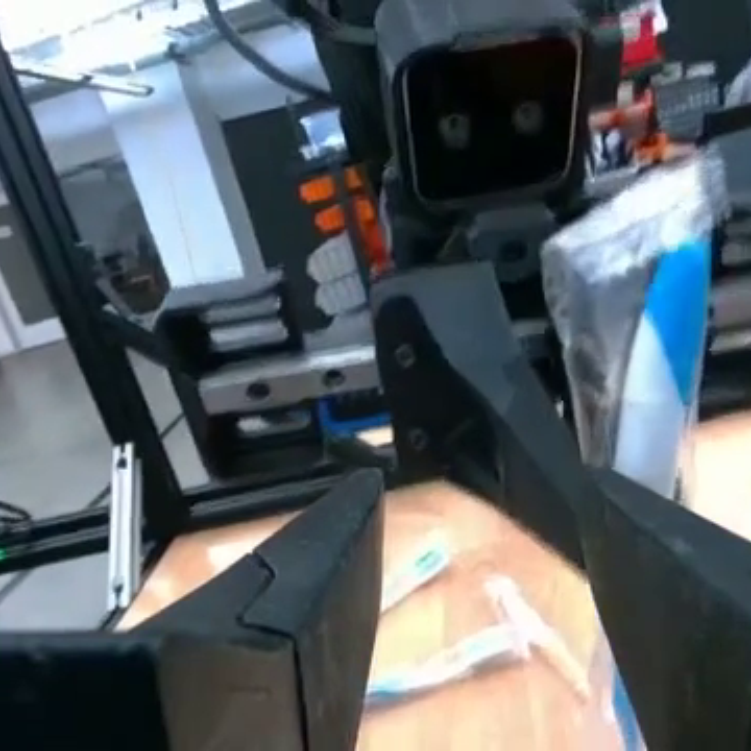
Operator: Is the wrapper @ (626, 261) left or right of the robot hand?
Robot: Right.
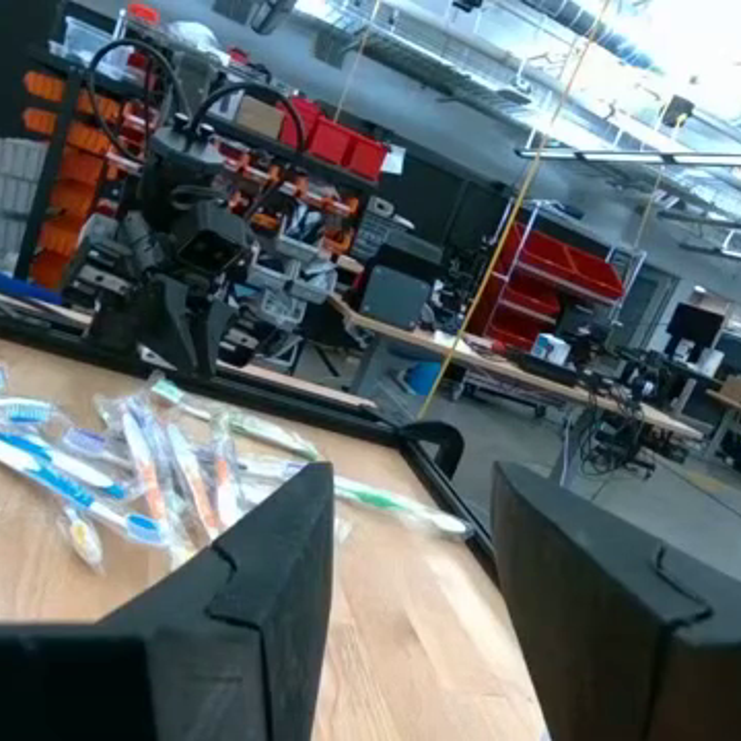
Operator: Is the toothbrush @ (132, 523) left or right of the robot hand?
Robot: Left.
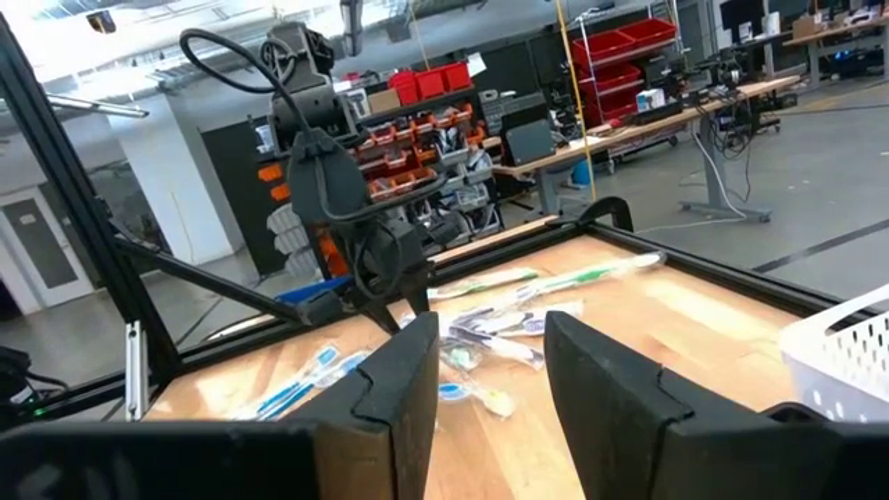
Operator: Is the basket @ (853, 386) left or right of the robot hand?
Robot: Right.
